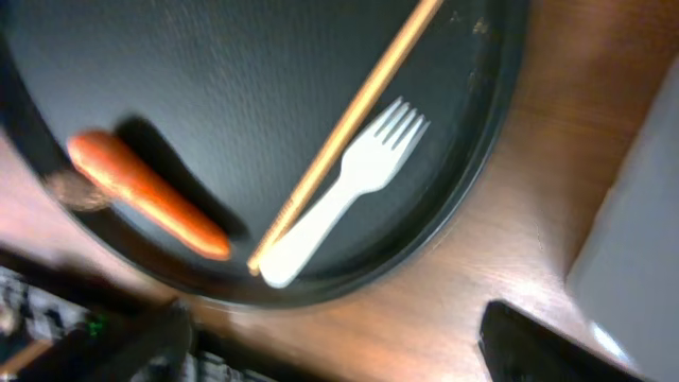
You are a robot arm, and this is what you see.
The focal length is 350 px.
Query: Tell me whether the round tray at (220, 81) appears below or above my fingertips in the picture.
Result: above
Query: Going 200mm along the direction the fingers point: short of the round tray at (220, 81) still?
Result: no
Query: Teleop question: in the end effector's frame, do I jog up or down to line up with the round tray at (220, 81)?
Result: up
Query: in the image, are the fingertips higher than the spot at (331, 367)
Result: yes
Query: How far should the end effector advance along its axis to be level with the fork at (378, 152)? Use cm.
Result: 12.1cm
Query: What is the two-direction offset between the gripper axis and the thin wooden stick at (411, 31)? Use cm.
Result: right 3.7cm, then up 7.2cm
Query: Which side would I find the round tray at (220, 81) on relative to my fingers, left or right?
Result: left
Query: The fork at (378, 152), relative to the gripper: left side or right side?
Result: right
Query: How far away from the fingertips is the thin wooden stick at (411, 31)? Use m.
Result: 0.145m
